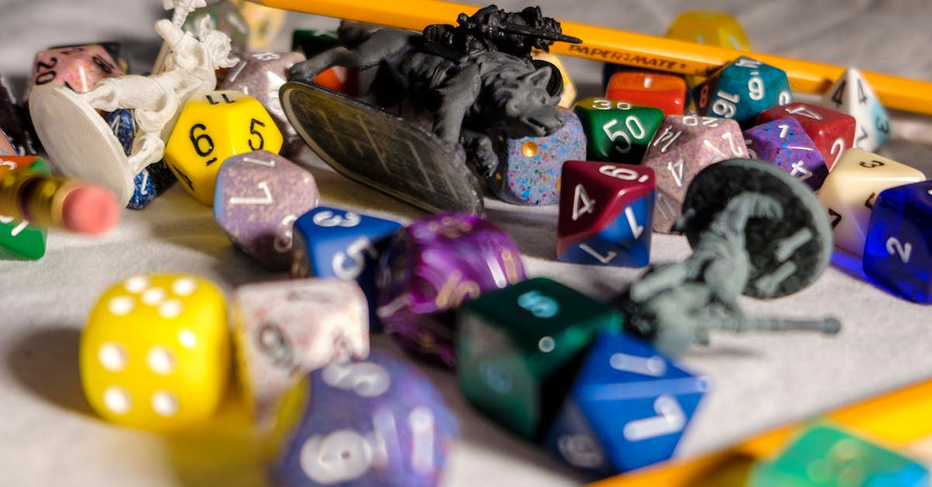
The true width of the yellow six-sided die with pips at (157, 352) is 1.8 cm.
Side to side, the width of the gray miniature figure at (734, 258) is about 2.6 cm.
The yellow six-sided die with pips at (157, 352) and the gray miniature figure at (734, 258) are 7.6 cm apart.
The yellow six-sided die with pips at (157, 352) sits 18.3 cm from the camera.
